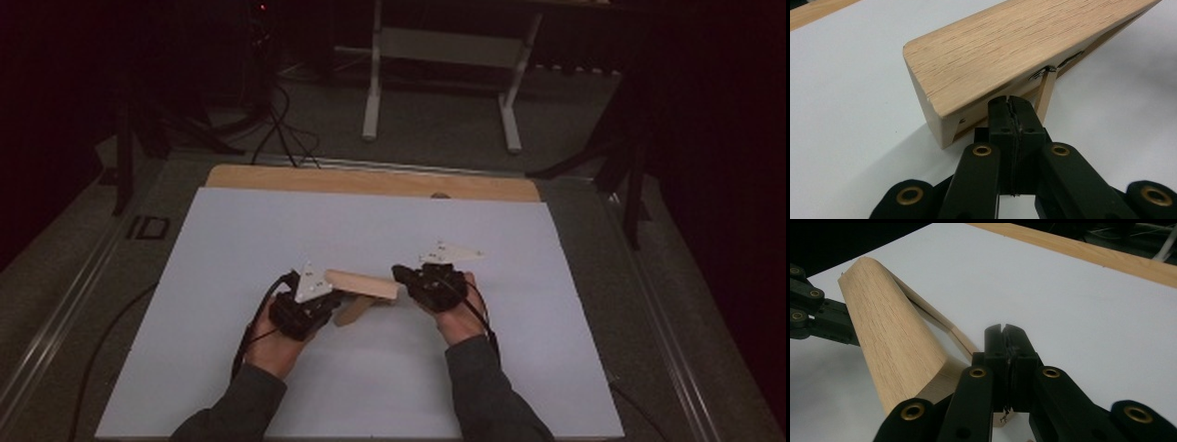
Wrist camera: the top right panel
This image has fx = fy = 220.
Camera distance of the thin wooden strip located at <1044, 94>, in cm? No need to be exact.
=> About 13 cm
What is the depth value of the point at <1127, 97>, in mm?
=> About 198 mm
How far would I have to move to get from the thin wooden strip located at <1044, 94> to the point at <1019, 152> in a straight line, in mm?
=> About 67 mm
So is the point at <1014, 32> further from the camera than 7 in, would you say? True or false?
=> False
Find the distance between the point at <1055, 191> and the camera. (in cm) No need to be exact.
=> About 6 cm
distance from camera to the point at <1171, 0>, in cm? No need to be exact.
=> About 28 cm
